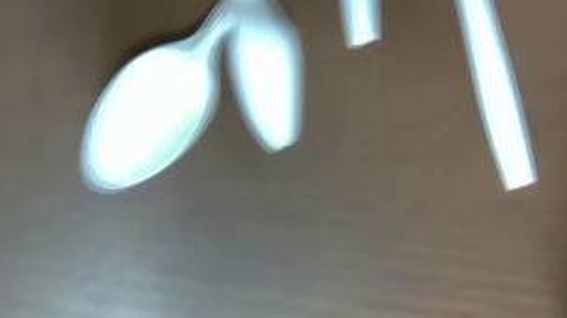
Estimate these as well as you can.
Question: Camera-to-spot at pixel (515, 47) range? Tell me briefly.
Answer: 27.1 centimetres from the camera.

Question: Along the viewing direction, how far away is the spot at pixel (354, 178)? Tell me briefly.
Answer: Close to 26.3 centimetres.

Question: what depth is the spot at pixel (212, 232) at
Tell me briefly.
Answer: The camera is 25.5 centimetres from the spot at pixel (212, 232).

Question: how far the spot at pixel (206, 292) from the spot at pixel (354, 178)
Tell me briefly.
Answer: Around 7.9 centimetres, point to point.

